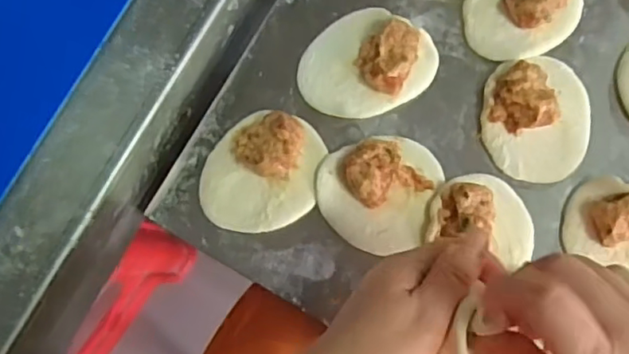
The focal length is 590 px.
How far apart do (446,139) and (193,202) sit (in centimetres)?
19.7

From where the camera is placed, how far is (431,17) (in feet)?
1.540

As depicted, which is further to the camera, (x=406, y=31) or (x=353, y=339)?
(x=406, y=31)

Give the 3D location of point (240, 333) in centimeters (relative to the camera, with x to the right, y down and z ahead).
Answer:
(-5.9, 12.6, 47.8)

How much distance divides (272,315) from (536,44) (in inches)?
11.48

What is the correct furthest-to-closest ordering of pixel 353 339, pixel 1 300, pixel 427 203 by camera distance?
pixel 427 203 > pixel 1 300 > pixel 353 339

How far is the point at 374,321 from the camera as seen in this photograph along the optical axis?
292mm

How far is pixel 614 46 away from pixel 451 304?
0.293 metres

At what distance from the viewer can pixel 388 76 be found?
43.2 centimetres

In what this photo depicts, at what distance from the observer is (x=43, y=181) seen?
0.398m

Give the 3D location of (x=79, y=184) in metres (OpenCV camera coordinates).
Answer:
(-0.158, 0.005, 0.398)

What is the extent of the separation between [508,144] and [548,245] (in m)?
0.081

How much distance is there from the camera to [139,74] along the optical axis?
0.410 metres

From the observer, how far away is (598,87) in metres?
0.464

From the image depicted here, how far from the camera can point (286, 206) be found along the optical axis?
1.419 ft

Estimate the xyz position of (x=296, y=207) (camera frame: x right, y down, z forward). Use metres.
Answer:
(-0.013, 0.022, 0.432)

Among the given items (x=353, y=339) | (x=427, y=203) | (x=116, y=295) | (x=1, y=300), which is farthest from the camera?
(x=116, y=295)

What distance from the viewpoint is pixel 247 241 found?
0.437 meters

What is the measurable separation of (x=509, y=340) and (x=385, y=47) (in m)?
0.234

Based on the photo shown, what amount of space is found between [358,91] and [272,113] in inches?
2.64

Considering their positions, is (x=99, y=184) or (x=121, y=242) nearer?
(x=99, y=184)

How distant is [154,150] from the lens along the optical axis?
1.441ft
